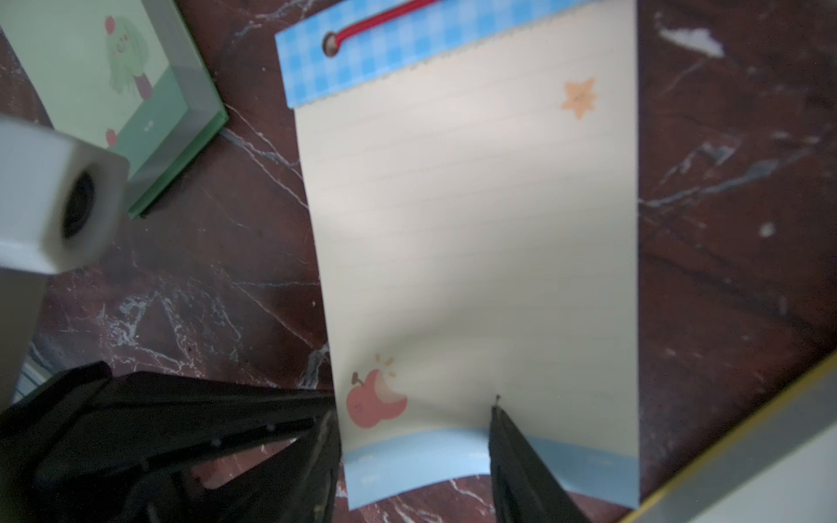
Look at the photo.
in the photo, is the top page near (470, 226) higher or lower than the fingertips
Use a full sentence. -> In the photo, the top page near (470, 226) appears higher than the fingertips.
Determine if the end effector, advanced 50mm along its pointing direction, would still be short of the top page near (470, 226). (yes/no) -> No.
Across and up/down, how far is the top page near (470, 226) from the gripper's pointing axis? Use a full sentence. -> To center the top page near (470, 226) on the tool axis, the gripper moves 17mm right and 55mm up.
